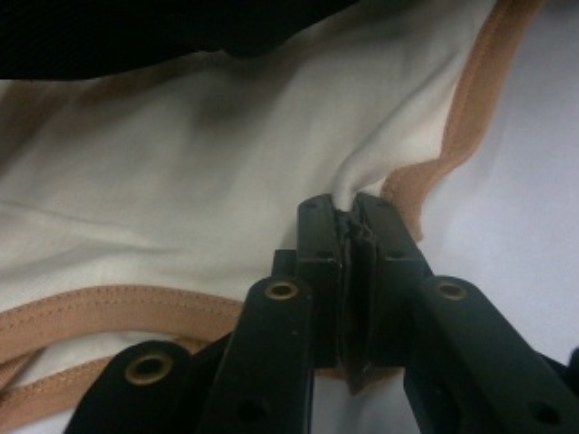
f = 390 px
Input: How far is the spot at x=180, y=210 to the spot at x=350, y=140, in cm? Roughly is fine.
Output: 5
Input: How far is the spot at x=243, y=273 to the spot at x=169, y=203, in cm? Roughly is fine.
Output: 3
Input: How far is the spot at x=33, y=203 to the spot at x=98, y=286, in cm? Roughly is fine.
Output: 4
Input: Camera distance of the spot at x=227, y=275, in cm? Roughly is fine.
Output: 10
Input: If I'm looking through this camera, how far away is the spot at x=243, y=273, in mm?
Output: 100
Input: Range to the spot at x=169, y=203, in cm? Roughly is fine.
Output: 11
